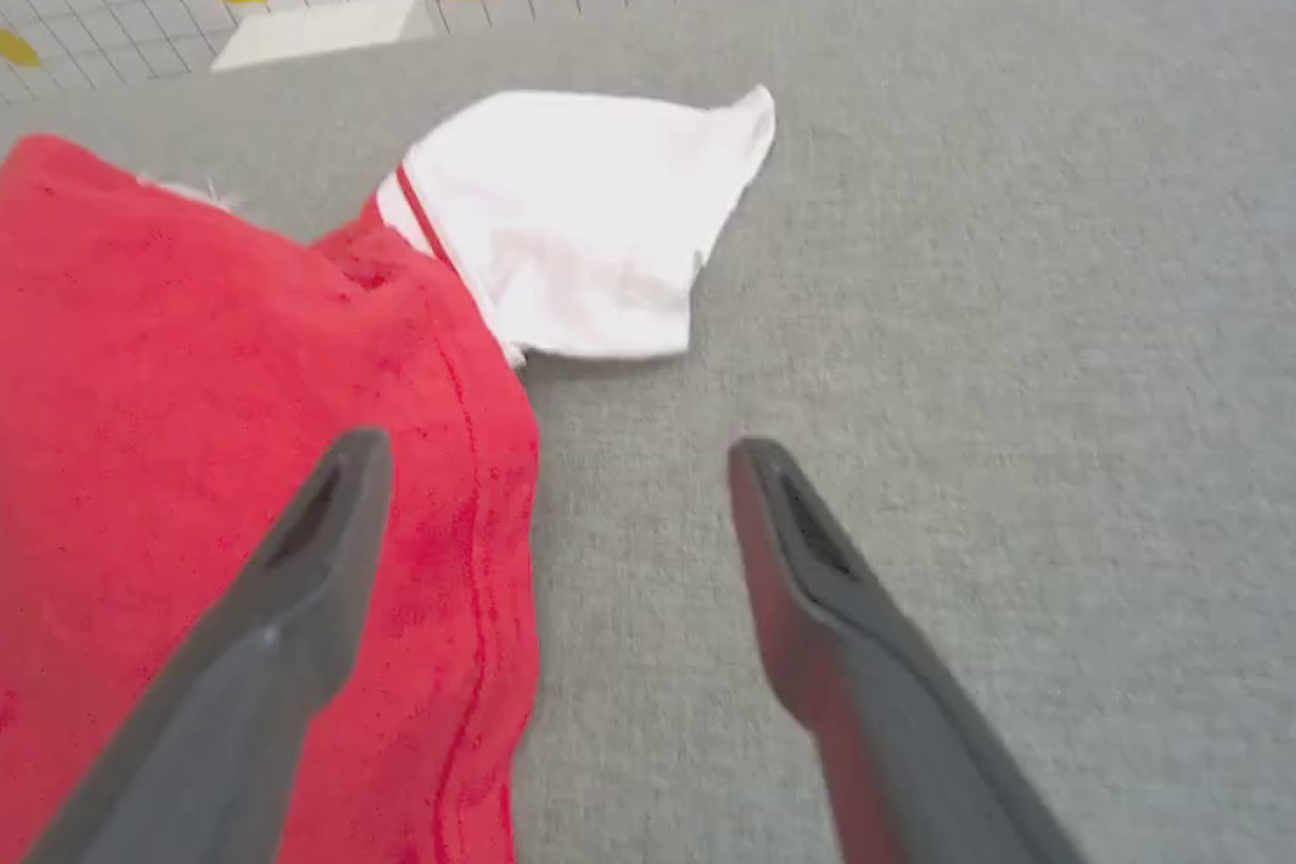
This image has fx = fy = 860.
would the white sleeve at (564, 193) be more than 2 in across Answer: yep
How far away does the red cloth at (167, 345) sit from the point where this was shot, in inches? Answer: approximately 6.8 in
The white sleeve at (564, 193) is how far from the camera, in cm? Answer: approximately 25.6 cm
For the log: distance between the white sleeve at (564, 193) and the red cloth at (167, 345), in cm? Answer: approximately 12.7 cm
